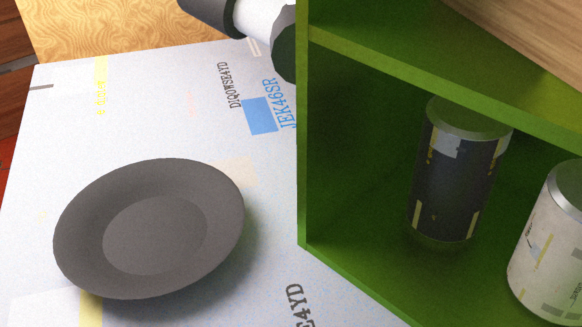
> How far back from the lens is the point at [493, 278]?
409 mm
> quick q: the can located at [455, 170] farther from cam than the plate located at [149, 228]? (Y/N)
N
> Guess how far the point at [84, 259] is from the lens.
428 mm
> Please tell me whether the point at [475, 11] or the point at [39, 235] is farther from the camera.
the point at [39, 235]
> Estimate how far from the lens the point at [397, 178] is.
501 mm
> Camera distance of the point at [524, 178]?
477 mm
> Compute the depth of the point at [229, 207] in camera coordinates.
465 mm
